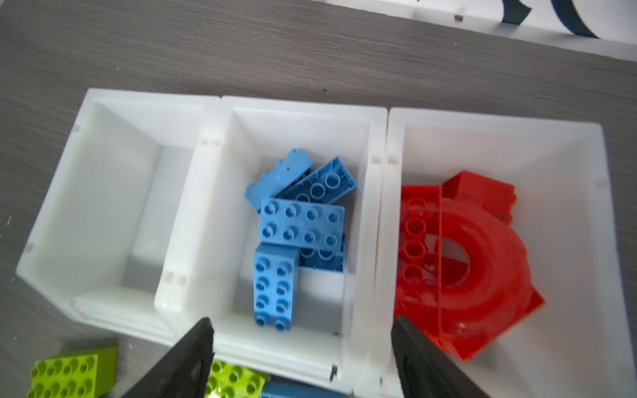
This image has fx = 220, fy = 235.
Question: Avoiding the blue lego at (290, 170): gripper up or down in frame?
Answer: Down

Question: Horizontally speaking, does the green brick at (74, 375) need to move left or right to be in the middle of the image?
Answer: Right

Question: I'm trying to figure out the layout here. Is the green brick at (74, 375) on the left or the right of the blue lego at (290, 170) in the photo?
Answer: Left

